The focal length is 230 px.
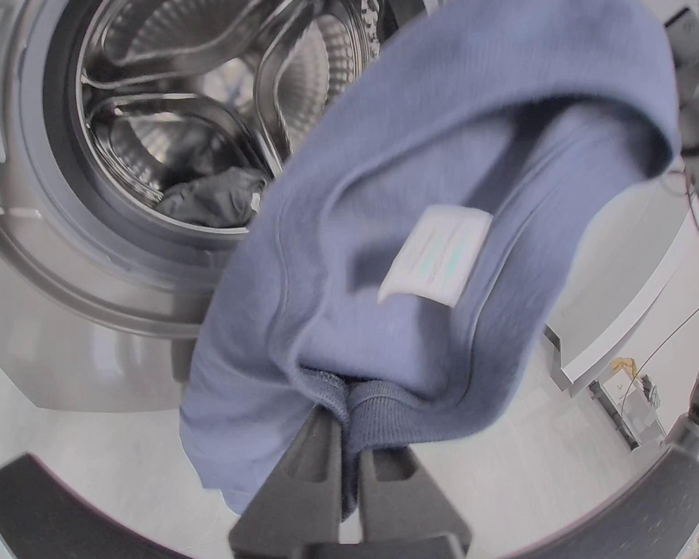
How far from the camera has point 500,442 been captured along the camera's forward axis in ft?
1.999

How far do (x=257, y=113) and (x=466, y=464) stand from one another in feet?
3.089

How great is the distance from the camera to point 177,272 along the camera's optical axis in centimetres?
16.7

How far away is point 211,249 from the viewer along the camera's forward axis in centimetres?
22.6

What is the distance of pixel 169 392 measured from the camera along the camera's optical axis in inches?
10.37

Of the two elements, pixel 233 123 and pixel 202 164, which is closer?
pixel 233 123

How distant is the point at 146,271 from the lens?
0.487 ft

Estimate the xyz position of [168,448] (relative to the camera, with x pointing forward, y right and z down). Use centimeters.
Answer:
(26.4, -28.5, 27.4)

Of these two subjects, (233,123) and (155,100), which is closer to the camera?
(155,100)

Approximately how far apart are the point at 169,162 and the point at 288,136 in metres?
0.233

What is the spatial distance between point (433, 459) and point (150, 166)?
0.882 m

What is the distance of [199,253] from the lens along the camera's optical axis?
0.206m

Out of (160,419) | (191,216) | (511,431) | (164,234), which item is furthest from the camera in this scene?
(511,431)

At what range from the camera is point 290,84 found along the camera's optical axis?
31.7 cm

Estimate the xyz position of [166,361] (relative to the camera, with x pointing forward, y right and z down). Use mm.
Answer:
(219, -210, 97)

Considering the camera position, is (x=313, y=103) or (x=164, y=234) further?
(x=313, y=103)

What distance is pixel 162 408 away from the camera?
285mm

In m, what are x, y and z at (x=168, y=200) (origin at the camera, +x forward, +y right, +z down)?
(0.256, -0.245, -0.105)

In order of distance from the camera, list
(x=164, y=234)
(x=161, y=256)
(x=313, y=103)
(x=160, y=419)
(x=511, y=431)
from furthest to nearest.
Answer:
(x=511, y=431) > (x=313, y=103) > (x=160, y=419) > (x=164, y=234) > (x=161, y=256)

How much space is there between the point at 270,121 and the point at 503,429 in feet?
3.683

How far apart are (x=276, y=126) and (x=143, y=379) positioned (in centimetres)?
44.8

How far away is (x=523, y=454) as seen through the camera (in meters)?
0.609

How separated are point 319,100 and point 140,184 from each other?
371mm
